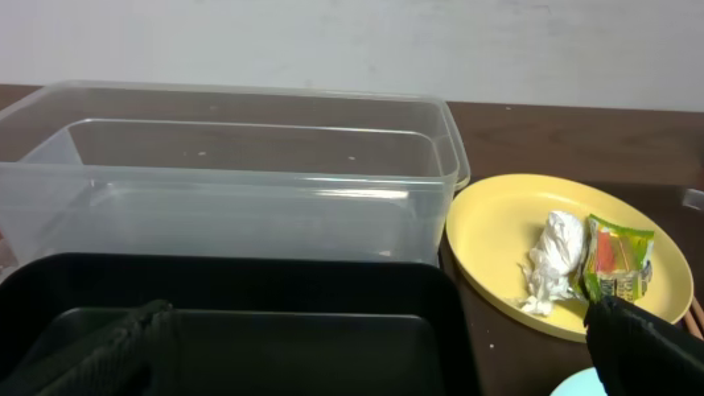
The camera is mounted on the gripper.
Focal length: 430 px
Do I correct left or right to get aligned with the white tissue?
Right.

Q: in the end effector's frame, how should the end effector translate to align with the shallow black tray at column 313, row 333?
Left 1.7 inches; down 5.7 inches.

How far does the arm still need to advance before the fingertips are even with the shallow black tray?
~5.2 inches.

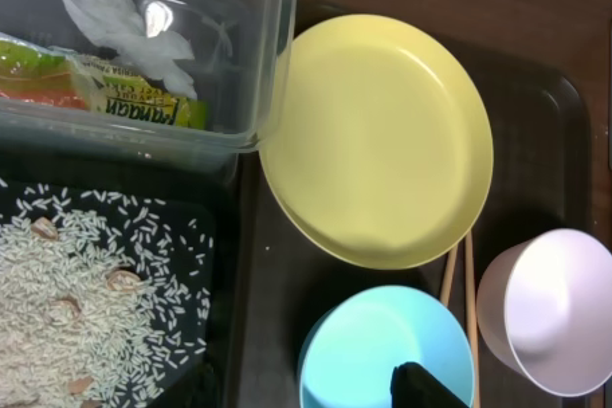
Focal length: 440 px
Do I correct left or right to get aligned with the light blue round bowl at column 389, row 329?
Right.

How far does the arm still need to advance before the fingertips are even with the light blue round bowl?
~7.2 inches.

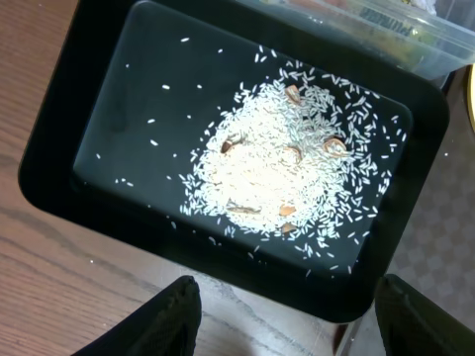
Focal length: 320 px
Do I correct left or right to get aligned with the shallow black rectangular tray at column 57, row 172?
Left.

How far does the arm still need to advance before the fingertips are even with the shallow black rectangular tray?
~6.2 inches.

